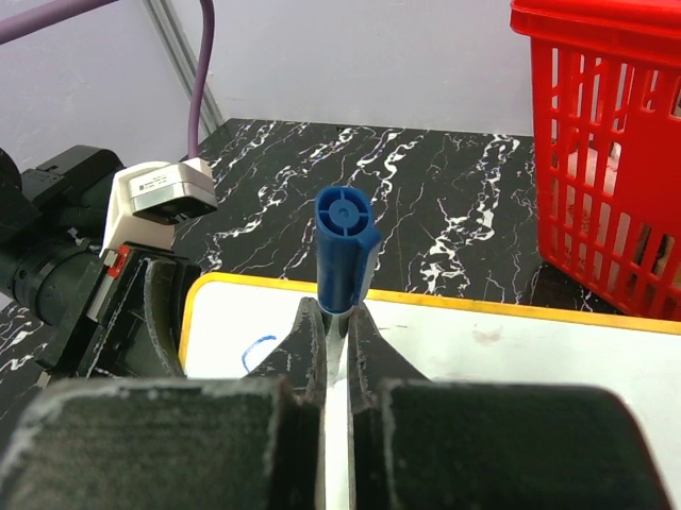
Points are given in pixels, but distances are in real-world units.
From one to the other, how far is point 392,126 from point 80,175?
1.544 ft

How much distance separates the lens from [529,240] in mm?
433

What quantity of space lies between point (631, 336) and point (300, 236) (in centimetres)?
37.9

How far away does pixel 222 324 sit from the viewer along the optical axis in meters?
0.256

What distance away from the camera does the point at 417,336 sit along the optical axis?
8.42 inches

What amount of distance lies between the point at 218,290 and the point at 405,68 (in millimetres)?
462

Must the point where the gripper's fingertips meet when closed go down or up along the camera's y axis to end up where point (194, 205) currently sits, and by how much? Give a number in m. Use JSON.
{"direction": "up", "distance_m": 0.054}

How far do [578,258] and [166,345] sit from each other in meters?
0.332

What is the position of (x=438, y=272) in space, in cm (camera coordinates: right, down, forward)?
(9.6, 1.3, 42.7)

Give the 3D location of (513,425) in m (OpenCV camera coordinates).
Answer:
(0.013, 0.013, 0.032)

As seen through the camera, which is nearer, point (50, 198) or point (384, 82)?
point (50, 198)

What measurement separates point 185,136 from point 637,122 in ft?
2.353

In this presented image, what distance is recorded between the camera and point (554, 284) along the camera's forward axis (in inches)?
15.32

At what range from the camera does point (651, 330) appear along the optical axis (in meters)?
0.184

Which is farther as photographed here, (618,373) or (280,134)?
(280,134)

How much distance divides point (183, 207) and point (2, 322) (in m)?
0.415

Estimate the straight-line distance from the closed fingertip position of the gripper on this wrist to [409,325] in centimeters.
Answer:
7.8

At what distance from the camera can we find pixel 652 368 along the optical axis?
7.14 inches

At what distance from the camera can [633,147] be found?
25.2 centimetres

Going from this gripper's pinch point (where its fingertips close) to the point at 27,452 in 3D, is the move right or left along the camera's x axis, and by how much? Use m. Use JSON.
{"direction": "left", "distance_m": 0.022}

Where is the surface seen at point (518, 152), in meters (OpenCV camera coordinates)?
(0.229, -0.141, 0.545)

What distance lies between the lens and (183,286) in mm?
280

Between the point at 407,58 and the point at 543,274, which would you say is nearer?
the point at 543,274

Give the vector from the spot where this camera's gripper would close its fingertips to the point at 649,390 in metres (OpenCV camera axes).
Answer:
(0.135, 0.038, 0.031)

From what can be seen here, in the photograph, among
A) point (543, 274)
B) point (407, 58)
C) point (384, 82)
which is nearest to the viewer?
point (543, 274)

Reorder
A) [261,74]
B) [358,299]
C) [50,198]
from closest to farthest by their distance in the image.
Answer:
[358,299] → [50,198] → [261,74]

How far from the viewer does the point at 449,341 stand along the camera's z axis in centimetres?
20.8
